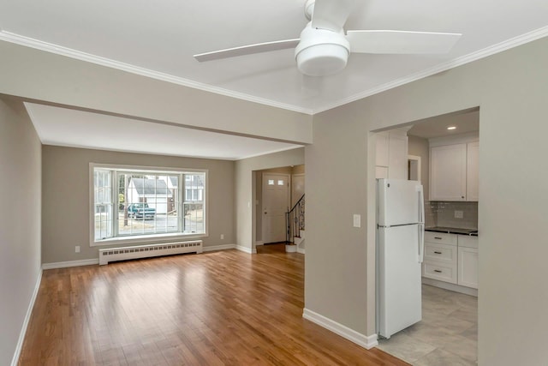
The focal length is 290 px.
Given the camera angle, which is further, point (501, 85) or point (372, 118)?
point (372, 118)

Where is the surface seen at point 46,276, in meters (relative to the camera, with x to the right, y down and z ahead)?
(-4.01, 1.65, 5.17)

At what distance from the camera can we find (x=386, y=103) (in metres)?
2.72

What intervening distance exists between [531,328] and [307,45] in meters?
2.20

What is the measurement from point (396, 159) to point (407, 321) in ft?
5.96

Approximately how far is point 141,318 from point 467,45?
4.13 meters

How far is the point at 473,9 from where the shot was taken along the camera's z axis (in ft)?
5.17

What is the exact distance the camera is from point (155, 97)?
2.41 meters

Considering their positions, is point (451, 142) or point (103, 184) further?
point (103, 184)

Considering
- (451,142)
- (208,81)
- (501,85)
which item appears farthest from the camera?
(451,142)

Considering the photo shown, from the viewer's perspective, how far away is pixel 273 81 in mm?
2594

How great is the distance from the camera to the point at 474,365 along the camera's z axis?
2.52m

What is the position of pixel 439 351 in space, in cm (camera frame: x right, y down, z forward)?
(156, 159, 275)

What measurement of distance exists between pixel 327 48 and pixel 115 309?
13.1 feet

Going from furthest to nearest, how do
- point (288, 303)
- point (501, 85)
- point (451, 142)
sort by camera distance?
point (451, 142) → point (288, 303) → point (501, 85)

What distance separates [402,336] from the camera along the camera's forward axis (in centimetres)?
306

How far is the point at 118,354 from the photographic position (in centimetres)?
272

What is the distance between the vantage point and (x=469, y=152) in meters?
4.54

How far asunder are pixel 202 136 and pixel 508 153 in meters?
4.03

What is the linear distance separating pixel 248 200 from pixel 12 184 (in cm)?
522

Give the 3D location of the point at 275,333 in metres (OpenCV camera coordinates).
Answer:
(0.01, 1.60, 3.13)

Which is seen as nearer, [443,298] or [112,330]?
[112,330]

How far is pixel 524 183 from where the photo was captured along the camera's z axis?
1887 millimetres
